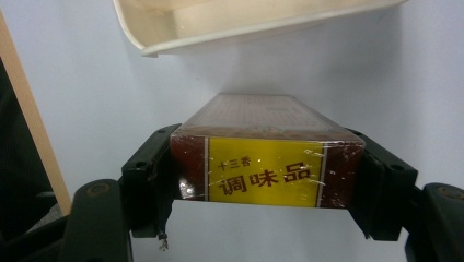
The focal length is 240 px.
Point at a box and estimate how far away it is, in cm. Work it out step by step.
Location: (262, 153)
Edges: (170, 144), (361, 155)
Span in pixels = √((361 − 170)² + (155 − 144)²) = 191 px
Actual span ≈ 6.0 cm
Depth = focal length × actual span / span in pixels = 240 × 6.0 / 191 = 7.5 cm
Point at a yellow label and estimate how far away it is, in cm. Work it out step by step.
Location: (263, 171)
Edges: (206, 169), (319, 174)
Span in pixels = √((319 − 206)² + (174 − 169)²) = 113 px
Actual span ≈ 3.6 cm
Depth = focal length × actual span / span in pixels = 240 × 3.6 / 113 = 7.6 cm
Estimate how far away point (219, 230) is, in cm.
22.3
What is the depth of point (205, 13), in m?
0.18
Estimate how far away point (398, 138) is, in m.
0.19
